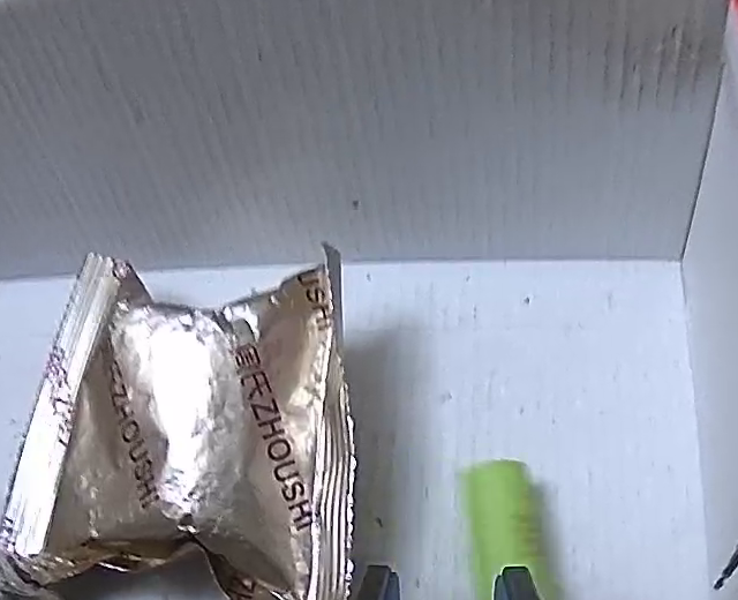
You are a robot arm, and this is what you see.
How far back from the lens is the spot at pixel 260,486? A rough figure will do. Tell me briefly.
The camera is separated from the spot at pixel 260,486 by 20 centimeters.
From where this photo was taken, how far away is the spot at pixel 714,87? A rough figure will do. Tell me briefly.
The spot at pixel 714,87 lies at roughly 19 centimeters from the camera.
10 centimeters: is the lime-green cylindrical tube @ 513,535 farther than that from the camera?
yes
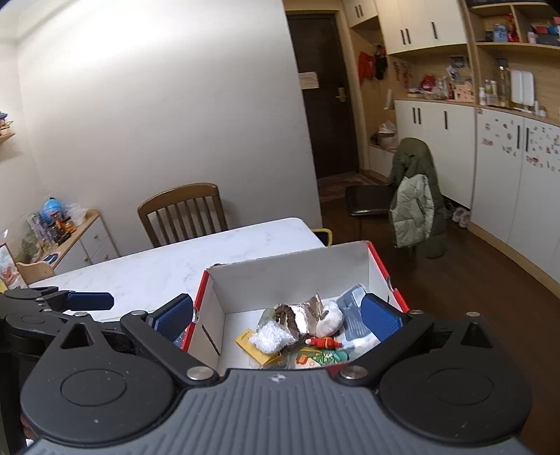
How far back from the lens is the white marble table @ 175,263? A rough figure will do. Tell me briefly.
The camera is separated from the white marble table @ 175,263 by 68 centimeters.
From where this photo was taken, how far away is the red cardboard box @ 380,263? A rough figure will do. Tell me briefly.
The red cardboard box @ 380,263 lies at roughly 36 centimeters from the camera.
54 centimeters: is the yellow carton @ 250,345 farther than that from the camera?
no
